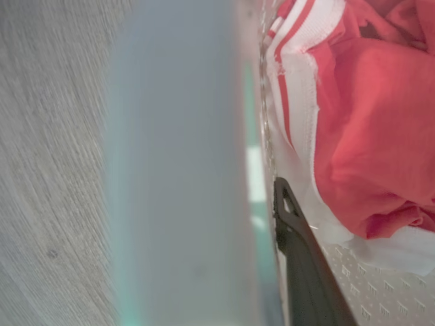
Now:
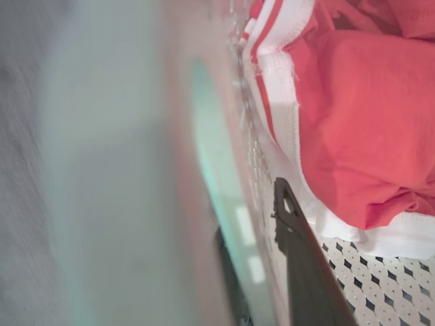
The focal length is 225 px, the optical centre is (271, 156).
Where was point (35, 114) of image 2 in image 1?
out of view
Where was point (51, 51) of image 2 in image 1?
out of view
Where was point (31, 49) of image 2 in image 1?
out of view
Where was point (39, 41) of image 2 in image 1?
out of view
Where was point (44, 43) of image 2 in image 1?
out of view
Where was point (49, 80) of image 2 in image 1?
out of view
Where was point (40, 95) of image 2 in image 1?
out of view
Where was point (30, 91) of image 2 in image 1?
out of view
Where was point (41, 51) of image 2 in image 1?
out of view
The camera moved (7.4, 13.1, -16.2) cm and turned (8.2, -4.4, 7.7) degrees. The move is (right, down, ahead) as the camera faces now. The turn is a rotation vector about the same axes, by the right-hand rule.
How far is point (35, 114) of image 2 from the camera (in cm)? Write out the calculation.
Same point in image 1: out of view, so can't triangulate
Depth by eye: about 34.5 cm
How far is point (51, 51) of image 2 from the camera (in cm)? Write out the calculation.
Same point in image 1: out of view, so can't triangulate
Depth by eye: about 32.9 cm
